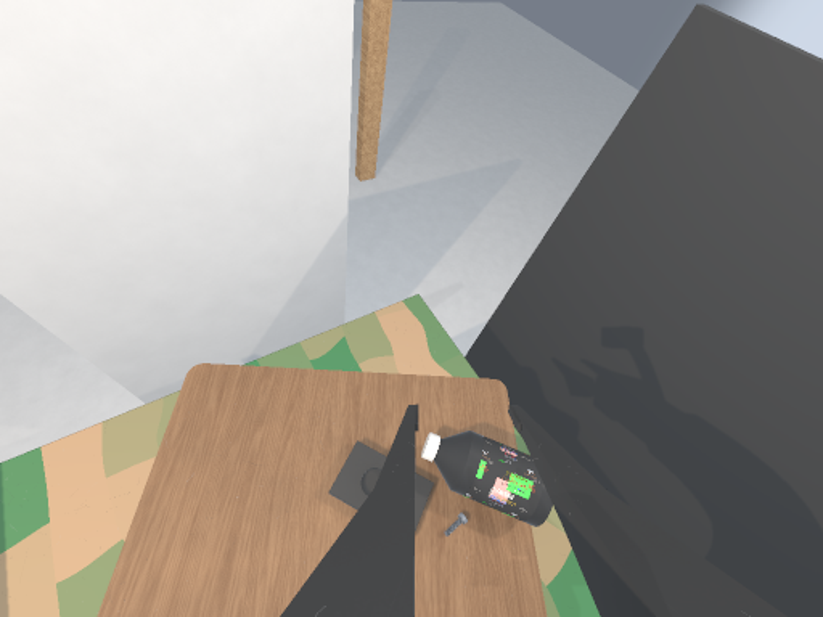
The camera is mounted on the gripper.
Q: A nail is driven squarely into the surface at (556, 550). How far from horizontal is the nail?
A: approximately 90°
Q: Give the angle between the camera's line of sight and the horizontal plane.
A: approximately 54°
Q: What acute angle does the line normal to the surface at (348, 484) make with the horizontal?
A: approximately 90°
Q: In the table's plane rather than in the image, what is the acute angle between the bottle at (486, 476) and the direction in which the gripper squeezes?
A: approximately 19°
